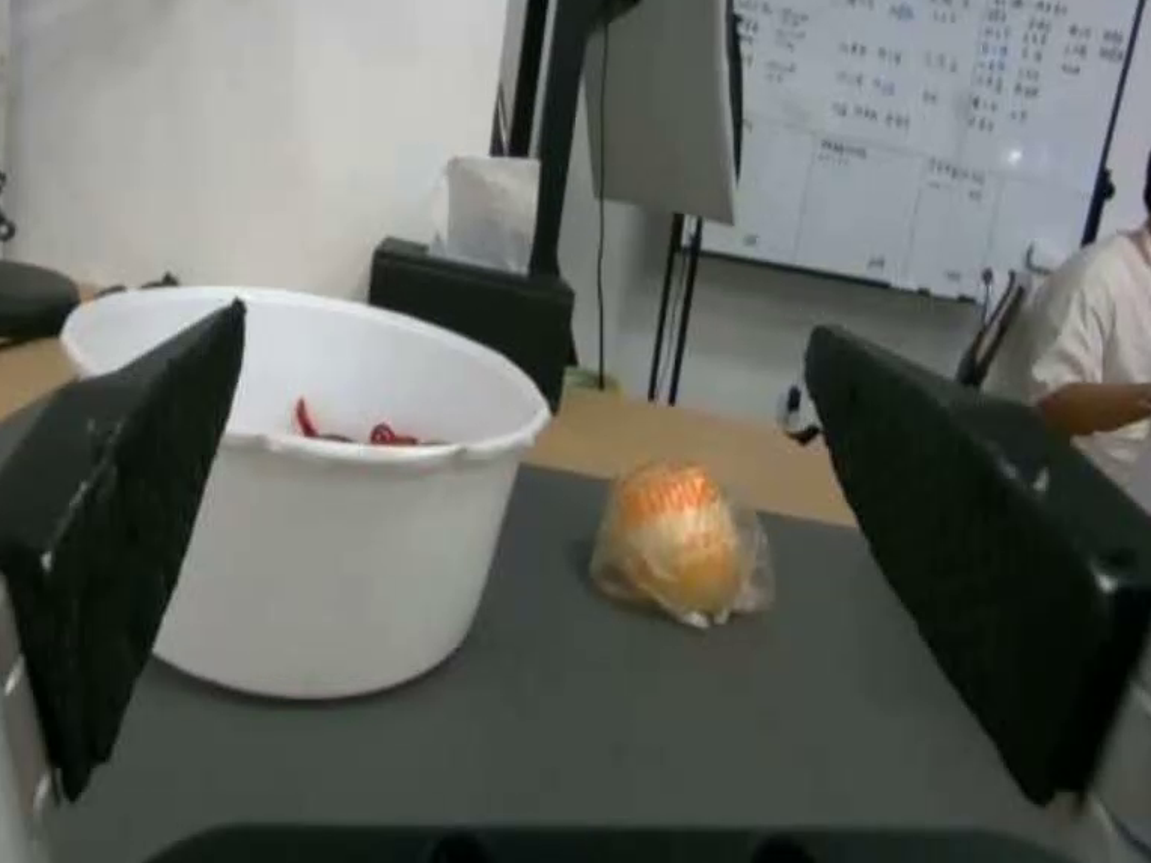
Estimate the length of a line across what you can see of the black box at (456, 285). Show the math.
Actual span ≈ 20.3 cm
Opposite edges: (383, 243), (569, 351)
Span in the image = √((569 − 383)² + (351 − 243)²) = 215 px
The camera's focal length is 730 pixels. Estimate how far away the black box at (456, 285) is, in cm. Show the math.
Distance from the camera = focal length × actual span ÷ span in the image = 730 × 20.3 ÷ 215 = 68.9 cm
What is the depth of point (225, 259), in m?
0.830
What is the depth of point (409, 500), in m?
0.287
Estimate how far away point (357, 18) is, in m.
0.800
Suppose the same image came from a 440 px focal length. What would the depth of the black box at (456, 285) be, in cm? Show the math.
Distance from the camera = focal length × actual span ÷ span in the image = 440 × 20.3 ÷ 215 = 41.5 cm
